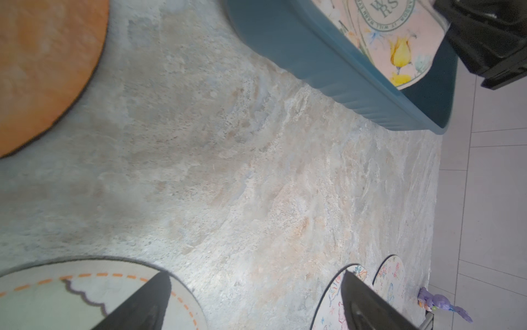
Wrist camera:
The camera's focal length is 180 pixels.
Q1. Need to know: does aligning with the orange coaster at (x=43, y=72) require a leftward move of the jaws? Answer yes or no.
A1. Yes.

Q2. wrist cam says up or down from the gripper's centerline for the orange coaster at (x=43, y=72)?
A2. Up.

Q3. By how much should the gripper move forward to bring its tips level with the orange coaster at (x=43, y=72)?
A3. 1.5 inches.

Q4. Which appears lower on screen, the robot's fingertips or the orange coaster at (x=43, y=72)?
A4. The robot's fingertips.

